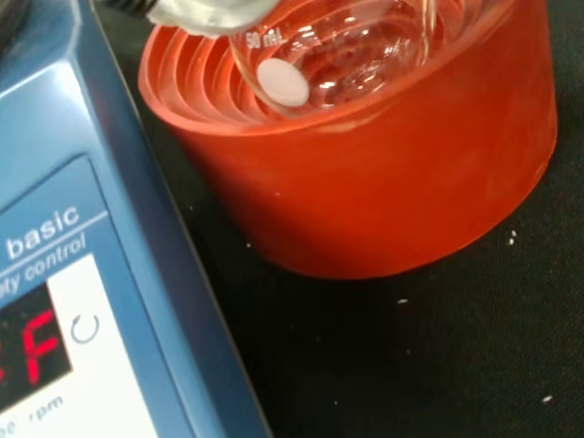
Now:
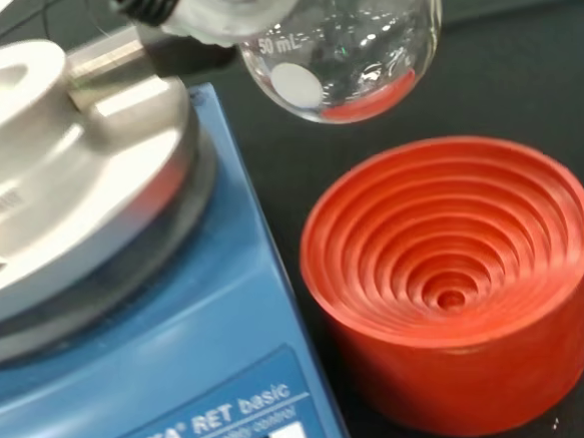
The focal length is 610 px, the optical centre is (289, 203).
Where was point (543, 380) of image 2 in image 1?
[484, 172]
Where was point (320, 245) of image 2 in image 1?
[170, 52]
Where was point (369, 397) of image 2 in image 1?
[261, 248]
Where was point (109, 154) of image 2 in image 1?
out of view
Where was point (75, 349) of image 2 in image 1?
out of view
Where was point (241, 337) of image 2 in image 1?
[15, 155]
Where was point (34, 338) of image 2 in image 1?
out of view
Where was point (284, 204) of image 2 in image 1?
hidden
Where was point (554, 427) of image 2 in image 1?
[511, 242]
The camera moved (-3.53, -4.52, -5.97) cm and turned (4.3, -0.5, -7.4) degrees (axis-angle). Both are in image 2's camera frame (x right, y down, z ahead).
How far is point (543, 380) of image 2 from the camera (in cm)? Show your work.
Same point in image 1: (484, 172)
Lens distortion: small
Without the rotation = (484, 172) rotated by (-4.3, 0.5, 7.4) degrees = (489, 243)
Parallax in y = 243 − 380 = -137 px
Pixels from centre = 243 − 203 = 40 px
Depth = (focal length × move down − pixels from centre × move ahead) ÷ parallax = (610 × (-4.52) − 40 × (-5.97)) ÷ (-137) = (-2757.2 − (-238.8)) ÷ (-137) = -2518.4 ÷ (-137) = 18.4 cm
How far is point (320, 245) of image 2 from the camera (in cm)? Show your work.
Same point in image 1: (170, 52)
Lens distortion: small
Without the rotation = (170, 52) rotated by (-4.3, 0.5, 7.4) degrees = (195, 86)
Parallax in y = 86 − 245 = -159 px
Pixels from centre = 86 − 203 = -117 px
Depth = (focal length × move down − pixels from centre × move ahead) ÷ parallax = (610 × (-4.52) − (-117) × (-5.97)) ÷ (-159) = (-2757.2 − 698.49) ÷ (-159) = -3455.69 ÷ (-159) = 21.7 cm
